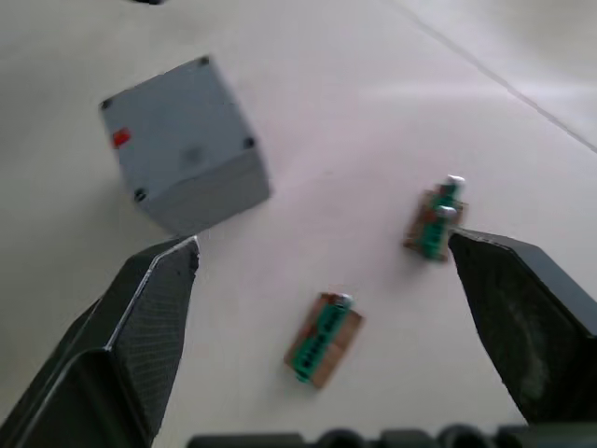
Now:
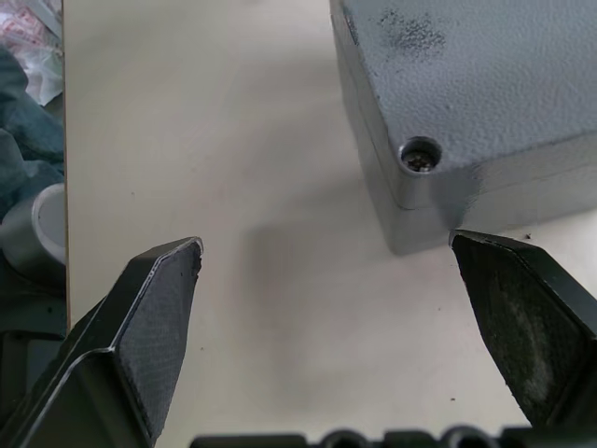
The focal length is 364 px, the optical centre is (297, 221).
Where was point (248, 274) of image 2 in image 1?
[76, 283]
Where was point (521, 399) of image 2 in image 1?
on the gripper
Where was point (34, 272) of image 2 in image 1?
out of view
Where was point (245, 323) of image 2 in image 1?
[80, 306]
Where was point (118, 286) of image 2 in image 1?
on the gripper
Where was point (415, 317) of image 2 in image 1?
hidden
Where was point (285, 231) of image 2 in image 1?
[91, 255]
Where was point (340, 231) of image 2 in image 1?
[118, 246]
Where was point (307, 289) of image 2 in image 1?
[107, 279]
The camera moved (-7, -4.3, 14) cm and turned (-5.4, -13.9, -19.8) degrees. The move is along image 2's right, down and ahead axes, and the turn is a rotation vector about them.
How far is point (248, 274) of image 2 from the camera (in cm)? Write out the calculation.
In image 1: (76, 283)
Lens distortion: small
Corrected for the turn = (76, 283) rotated by (5.4, 13.9, 19.8) degrees = (181, 188)
Parallax in y = 188 - 274 = -86 px
Pixels from centre = 188 - 221 = -33 px
Depth = (focal length * move down - pixels from centre * move ahead) / parallax = (364 * (-4.3) - (-33) * 14) / (-86) = (-1565.2 - (-462)) / (-86) = -1103.2 / (-86) = 12.8 cm
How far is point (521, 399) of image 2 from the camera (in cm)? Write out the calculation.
In image 1: it moves with the camera, so can't triangulate
Depth ~ 7.1 cm
